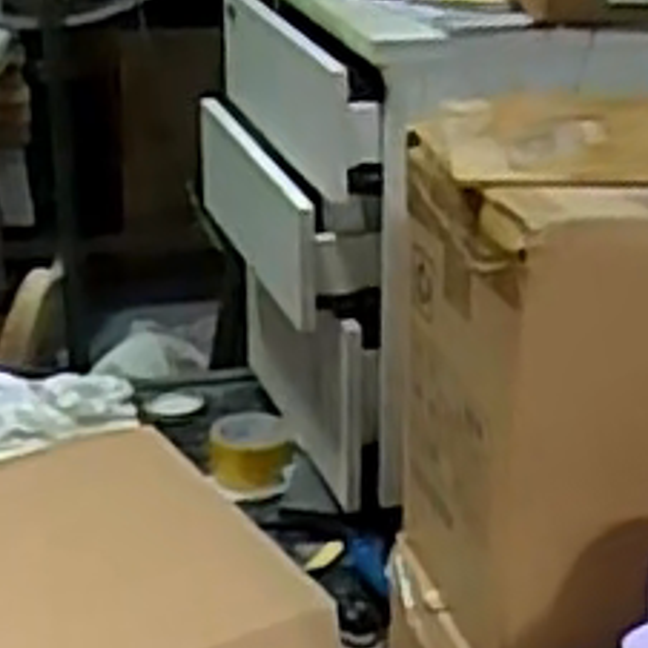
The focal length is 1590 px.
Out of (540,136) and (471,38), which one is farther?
(471,38)

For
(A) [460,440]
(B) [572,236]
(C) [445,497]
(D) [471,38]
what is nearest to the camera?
(B) [572,236]

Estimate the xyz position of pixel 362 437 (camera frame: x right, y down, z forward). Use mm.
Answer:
(41, 120, 1686)

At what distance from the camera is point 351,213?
1560 millimetres

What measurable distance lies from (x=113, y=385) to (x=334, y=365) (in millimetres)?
455

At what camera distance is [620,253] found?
2.740ft

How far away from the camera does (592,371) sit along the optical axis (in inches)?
35.07

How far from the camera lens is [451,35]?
1460 millimetres

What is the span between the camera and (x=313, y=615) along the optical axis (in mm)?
1255

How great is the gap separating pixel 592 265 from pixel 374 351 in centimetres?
78.1

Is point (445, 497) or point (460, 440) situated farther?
point (445, 497)

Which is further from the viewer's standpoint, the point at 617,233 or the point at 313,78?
the point at 313,78

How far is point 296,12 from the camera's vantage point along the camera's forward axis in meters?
1.649

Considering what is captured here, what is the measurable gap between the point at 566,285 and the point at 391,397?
0.791 metres

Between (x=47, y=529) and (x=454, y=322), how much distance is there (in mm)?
626

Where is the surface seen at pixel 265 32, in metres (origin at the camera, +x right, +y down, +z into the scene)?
(-0.061, -0.305, 1.694)

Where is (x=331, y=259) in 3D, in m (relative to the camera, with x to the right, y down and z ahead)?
(0.007, -0.062, 1.552)

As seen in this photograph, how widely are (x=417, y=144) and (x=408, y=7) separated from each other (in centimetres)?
57.1

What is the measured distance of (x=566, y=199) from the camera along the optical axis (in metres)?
0.873

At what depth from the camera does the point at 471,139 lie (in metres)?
0.957

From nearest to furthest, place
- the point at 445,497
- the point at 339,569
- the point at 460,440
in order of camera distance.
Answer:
1. the point at 460,440
2. the point at 445,497
3. the point at 339,569

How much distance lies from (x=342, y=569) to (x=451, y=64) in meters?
0.518

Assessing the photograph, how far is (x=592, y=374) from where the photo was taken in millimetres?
892
